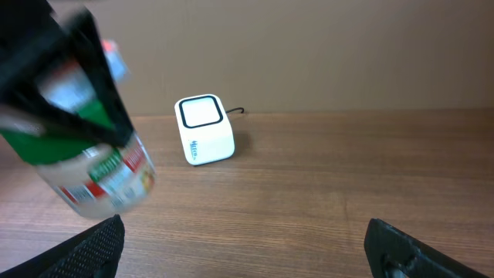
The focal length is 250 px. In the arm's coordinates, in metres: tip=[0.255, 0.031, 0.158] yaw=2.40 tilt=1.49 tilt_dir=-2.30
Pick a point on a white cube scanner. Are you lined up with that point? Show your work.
White cube scanner: pixel (204, 127)
Spot straight below the gripper: below the image
Error right in the image: about -0.080 m
Error up in the image: about 0.320 m
Image right, in the arm's axes = (cos(yaw), sin(yaw)) = (cos(2.40), sin(2.40)) = (-0.737, 0.675)
Image up, in the arm's axes = (-sin(yaw), cos(yaw)) = (-0.675, -0.737)
Move = error right * image right + error up * image up = -0.080 * (-0.737, 0.675) + 0.320 * (-0.675, -0.737) = (-0.157, -0.290) m
Target = tip + move = (0.255, 0.031) + (-0.157, -0.290) = (0.098, -0.259) m
Distance to move = sqrt((-0.157)^2 + (-0.290)^2) = 0.330 m
Lined up (within 0.02 m)? 0.330 >= 0.02, so no
